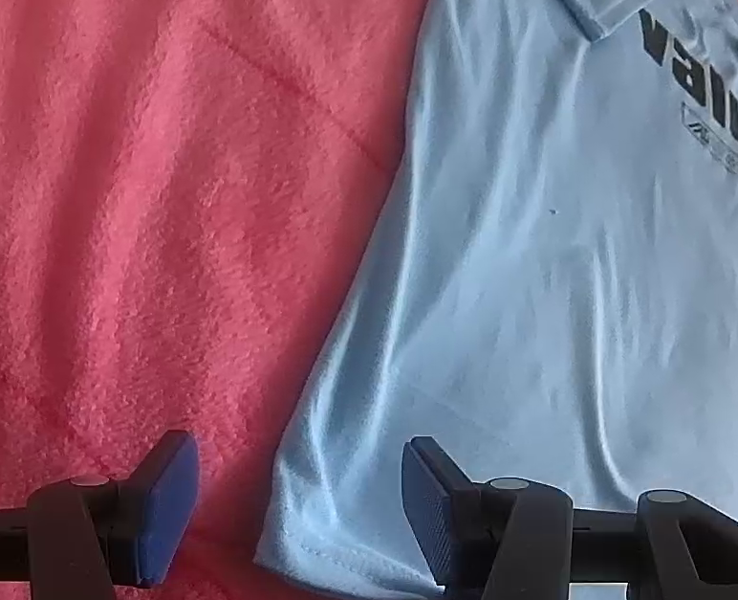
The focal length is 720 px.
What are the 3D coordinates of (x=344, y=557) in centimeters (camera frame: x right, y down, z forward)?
(-0.6, 7.3, 19.4)

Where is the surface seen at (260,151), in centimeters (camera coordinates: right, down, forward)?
(-3.3, -4.6, 21.5)

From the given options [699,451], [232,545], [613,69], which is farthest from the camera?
[613,69]

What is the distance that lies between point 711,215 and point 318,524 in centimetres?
30.2

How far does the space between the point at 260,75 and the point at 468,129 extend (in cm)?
8.7

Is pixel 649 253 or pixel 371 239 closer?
pixel 371 239

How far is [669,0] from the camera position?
0.447 metres

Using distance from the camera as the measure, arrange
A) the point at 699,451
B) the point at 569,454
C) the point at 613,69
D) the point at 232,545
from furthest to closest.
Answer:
1. the point at 613,69
2. the point at 699,451
3. the point at 569,454
4. the point at 232,545

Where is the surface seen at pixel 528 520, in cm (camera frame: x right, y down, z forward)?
(2.3, 3.1, 9.5)

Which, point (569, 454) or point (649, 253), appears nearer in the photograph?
point (569, 454)

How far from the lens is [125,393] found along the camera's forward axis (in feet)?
0.567

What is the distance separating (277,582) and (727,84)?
45.0cm

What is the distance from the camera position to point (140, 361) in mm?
177

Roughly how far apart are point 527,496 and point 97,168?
14.1 centimetres

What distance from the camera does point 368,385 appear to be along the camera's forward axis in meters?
0.212

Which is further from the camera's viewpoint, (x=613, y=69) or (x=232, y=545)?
(x=613, y=69)

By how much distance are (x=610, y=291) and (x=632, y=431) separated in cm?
6.1

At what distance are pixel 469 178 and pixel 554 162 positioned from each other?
0.221 feet

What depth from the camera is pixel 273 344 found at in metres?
0.201

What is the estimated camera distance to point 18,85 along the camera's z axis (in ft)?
0.577

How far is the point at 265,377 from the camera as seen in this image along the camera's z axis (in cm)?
19.6

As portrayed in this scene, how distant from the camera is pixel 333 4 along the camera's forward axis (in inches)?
9.96

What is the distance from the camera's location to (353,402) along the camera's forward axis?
0.686ft
